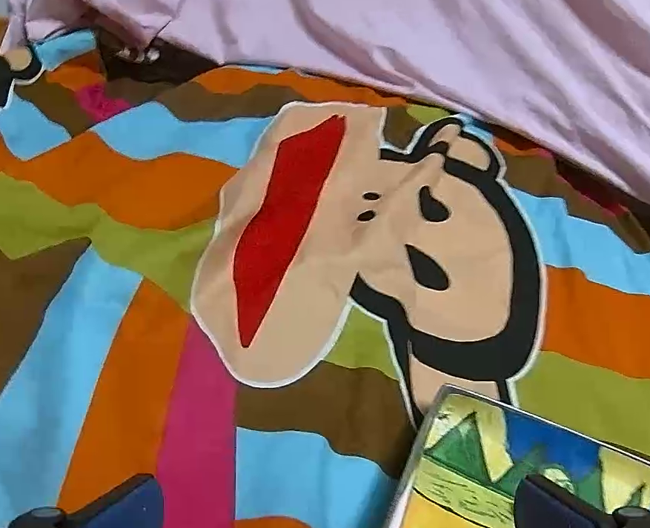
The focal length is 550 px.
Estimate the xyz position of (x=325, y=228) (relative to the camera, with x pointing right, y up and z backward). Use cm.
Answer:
(0.0, 2.6, -39.8)

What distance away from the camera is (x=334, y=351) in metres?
0.342

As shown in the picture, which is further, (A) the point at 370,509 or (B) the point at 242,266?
(B) the point at 242,266

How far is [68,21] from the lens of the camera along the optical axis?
555 millimetres

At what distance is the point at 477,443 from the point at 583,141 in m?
0.405

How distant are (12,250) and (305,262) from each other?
0.191 metres

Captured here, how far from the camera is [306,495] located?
0.247 m

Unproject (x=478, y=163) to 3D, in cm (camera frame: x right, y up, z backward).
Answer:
(15.0, 10.3, -52.7)

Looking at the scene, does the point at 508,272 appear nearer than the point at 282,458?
No

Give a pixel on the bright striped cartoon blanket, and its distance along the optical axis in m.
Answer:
[98,248], 0.295 m

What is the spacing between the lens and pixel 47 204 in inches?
12.36

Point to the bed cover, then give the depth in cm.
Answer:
[54,292], 24.8 cm

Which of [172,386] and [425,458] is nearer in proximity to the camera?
[172,386]

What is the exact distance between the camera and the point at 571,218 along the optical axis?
51.5cm

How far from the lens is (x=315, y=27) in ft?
2.040

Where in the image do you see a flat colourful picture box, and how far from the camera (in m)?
(476, 522), 0.277 m

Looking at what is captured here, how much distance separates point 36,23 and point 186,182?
0.362 meters

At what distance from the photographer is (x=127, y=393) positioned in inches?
9.77

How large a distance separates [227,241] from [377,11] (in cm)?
42.1

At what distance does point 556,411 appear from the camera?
0.382 m
